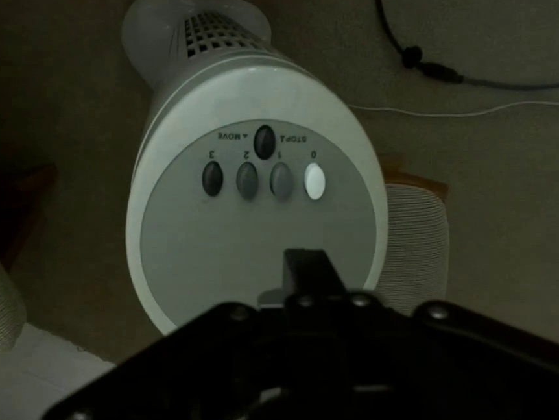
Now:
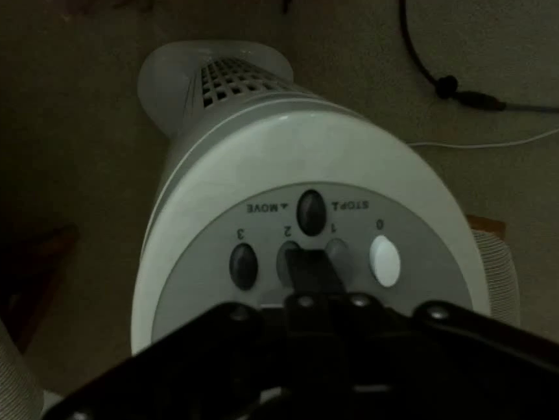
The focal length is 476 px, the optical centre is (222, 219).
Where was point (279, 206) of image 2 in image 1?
[241, 136]
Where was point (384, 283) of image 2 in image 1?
[312, 196]
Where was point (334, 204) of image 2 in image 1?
[282, 137]
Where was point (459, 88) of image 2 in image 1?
[423, 59]
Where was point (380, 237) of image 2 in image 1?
[312, 164]
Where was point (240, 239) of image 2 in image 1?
[211, 158]
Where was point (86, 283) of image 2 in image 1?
[62, 220]
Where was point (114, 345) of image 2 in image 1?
[85, 281]
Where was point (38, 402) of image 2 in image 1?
[21, 316]
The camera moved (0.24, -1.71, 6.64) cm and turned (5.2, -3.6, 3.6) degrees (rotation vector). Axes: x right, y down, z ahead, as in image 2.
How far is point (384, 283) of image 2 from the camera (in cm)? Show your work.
Same point in image 1: (312, 196)
Lens distortion: small
With the camera's turn undone = (312, 196) rotated by (-5.2, 3.6, -3.6) degrees = (343, 233)
Disparity in y = 233 - 283 = -50 px
Pixels from centre = 233 - 219 = 14 px
Depth = (focal length * move down - pixels from centre * move ahead) / disparity = (476 * (-1.71) - 14 * 6.64) / (-50) = (-813.96 - 92.96) / (-50) = -906.92 / (-50) = 18.1 cm
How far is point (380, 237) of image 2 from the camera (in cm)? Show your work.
Same point in image 1: (312, 164)
Lens distortion: small
With the camera's turn undone = (312, 164) rotated by (-5.2, 3.6, -3.6) degrees = (340, 200)
Disparity in x = 340 - 380 = -40 px
Pixels from centre = 340 - 222 = 118 px
Depth = (focal length * move right - pixels from centre * move ahead) / disparity = (476 * 0.24 - 118 * 6.64) / (-40) = (114.24 - 783.52) / (-40) = -669.28 / (-40) = 16.7 cm
